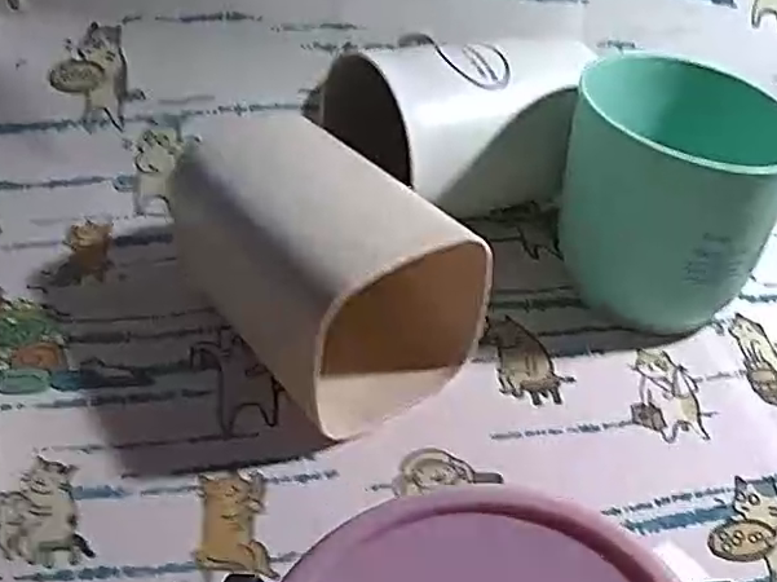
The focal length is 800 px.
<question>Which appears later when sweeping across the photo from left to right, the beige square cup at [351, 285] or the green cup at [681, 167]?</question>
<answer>The green cup.</answer>
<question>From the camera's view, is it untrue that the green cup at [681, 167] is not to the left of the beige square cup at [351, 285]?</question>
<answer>No.</answer>
